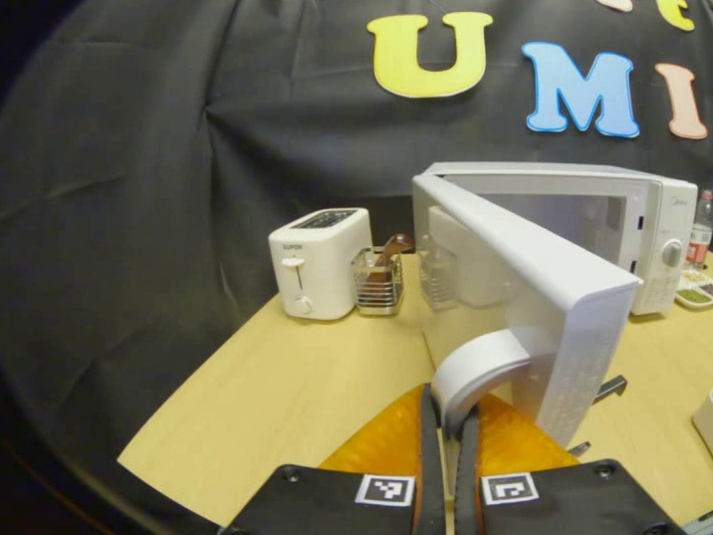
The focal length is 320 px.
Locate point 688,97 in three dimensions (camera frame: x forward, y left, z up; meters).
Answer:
(0.430, -1.002, 0.622)

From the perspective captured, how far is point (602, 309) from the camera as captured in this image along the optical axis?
77 mm

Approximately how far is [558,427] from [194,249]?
913mm

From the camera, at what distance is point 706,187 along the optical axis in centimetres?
51.3

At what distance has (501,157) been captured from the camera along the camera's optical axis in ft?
2.37

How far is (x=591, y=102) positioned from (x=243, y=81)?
1013 mm

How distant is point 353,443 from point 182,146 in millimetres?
914

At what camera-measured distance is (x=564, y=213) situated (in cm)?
47.4

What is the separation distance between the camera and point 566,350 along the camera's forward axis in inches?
3.28

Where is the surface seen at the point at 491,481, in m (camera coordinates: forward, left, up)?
(0.064, -0.031, -0.069)

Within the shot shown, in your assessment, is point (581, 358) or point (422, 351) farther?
point (422, 351)

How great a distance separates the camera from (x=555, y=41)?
53.6cm

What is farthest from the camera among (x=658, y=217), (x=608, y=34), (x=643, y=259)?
(x=608, y=34)

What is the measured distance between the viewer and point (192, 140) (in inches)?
30.06

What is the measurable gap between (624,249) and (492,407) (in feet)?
1.45

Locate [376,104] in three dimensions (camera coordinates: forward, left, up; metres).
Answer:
(0.727, -0.028, 0.476)

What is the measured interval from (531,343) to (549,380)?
1.8cm

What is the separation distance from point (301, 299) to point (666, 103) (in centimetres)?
118.7

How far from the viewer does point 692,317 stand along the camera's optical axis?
0.33 metres

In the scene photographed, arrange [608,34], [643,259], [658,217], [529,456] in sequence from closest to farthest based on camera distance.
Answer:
[529,456]
[658,217]
[643,259]
[608,34]

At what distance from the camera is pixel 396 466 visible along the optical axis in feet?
0.27

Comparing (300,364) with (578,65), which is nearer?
(300,364)

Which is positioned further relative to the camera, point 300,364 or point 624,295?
point 300,364
